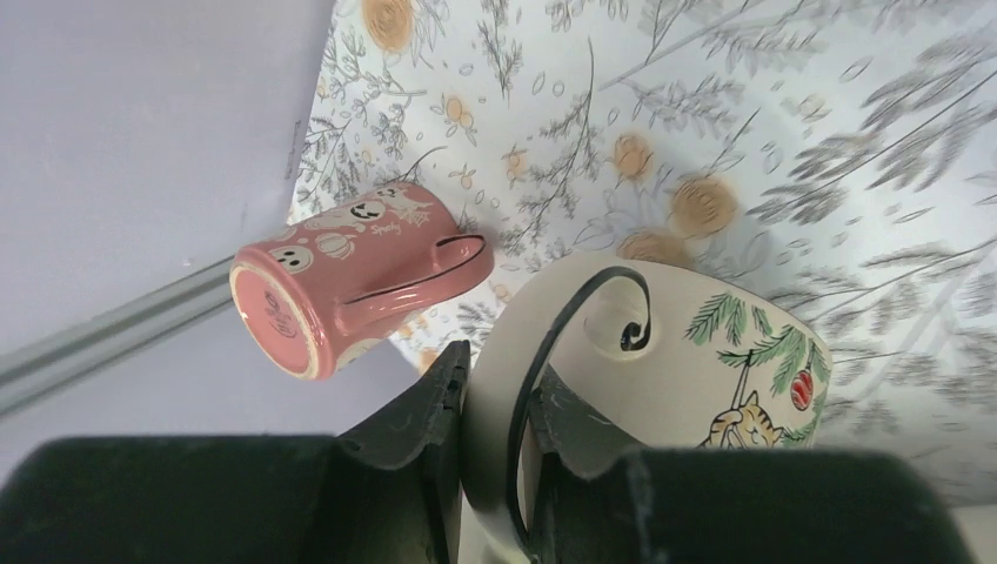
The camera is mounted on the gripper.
How wide does the hand have to open to take the pink mug seen at x=372, y=261?
Probably around 7.8 cm.
If I drew a straight line from the pink mug seen at x=372, y=261 to the handle seen at x=462, y=255, how long would it be?
Somewhere around 5.3 cm.
Could you figure out which of the cream mug seen at x=694, y=363 and the handle seen at x=462, y=255 is farther away?
That's the handle.
